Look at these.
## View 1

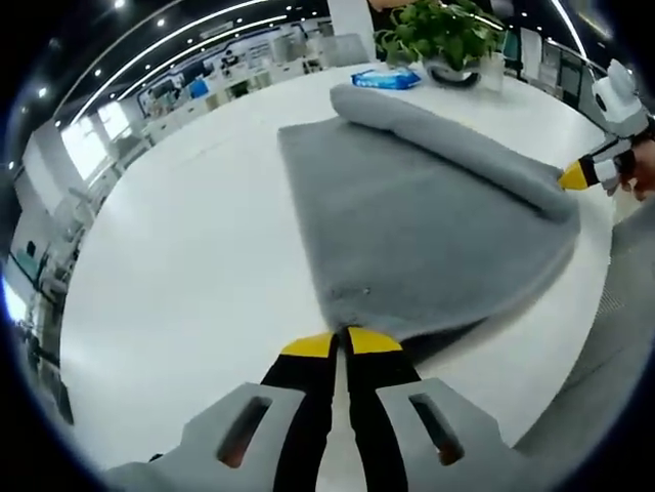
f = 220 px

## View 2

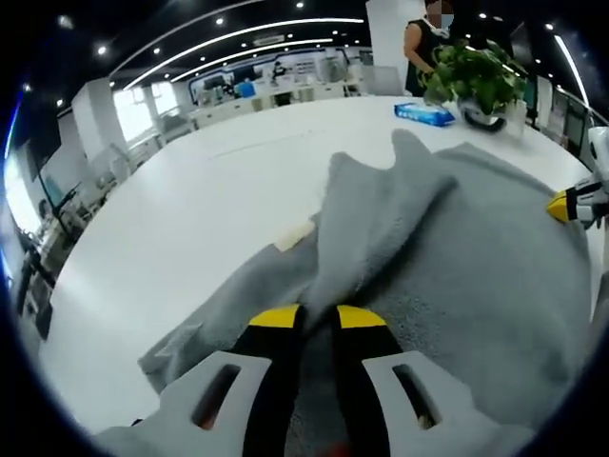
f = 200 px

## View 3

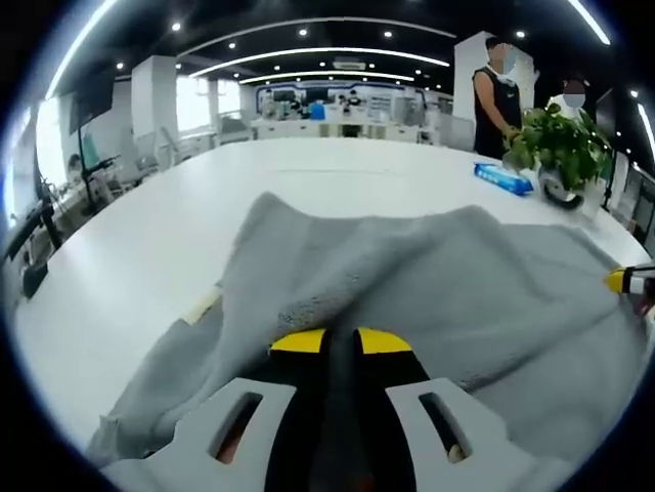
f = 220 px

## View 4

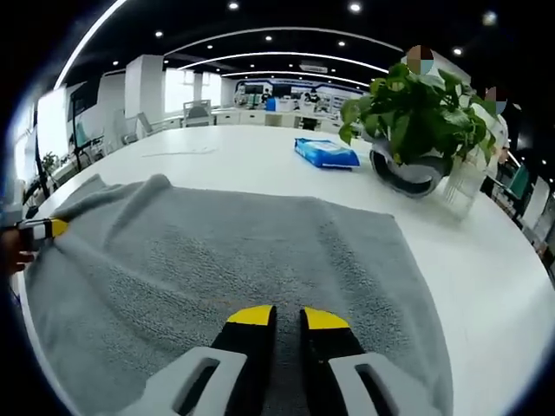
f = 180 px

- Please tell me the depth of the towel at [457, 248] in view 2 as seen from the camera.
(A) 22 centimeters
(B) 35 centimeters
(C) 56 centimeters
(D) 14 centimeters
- (D)
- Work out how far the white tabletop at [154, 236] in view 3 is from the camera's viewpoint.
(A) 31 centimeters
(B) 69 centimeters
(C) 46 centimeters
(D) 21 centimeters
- (D)
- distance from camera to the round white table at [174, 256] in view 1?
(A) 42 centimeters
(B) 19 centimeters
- (B)
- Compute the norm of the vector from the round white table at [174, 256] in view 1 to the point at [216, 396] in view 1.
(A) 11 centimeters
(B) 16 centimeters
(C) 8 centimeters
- (B)
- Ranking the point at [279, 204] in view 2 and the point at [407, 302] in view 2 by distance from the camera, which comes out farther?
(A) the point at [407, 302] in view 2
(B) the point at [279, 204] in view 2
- (B)
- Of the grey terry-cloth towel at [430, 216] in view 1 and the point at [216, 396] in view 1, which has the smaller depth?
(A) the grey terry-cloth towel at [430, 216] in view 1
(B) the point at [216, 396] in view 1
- (B)
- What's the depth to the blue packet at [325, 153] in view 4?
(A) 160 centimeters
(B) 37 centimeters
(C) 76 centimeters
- (B)
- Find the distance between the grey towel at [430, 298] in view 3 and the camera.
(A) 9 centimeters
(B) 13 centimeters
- (B)
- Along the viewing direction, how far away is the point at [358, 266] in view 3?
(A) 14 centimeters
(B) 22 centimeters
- (A)
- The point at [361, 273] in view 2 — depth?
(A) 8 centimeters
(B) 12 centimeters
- (B)
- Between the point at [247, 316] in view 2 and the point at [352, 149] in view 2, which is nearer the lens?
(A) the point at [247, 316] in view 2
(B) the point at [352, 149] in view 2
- (A)
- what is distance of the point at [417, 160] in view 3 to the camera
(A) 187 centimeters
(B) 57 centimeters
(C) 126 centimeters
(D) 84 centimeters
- (B)
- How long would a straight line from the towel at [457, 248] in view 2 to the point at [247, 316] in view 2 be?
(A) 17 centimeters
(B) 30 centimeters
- (A)
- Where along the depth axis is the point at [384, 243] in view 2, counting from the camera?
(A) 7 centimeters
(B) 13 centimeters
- (B)
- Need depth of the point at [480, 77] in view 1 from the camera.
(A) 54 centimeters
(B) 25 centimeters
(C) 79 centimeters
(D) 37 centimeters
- (D)
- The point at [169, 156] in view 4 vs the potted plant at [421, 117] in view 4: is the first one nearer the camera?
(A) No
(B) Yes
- (A)
